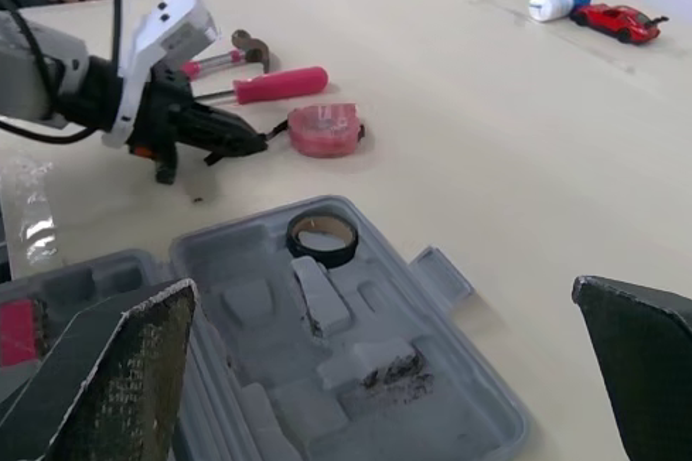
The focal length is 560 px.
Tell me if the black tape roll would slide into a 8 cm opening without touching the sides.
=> yes
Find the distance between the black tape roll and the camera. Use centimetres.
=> 35.9
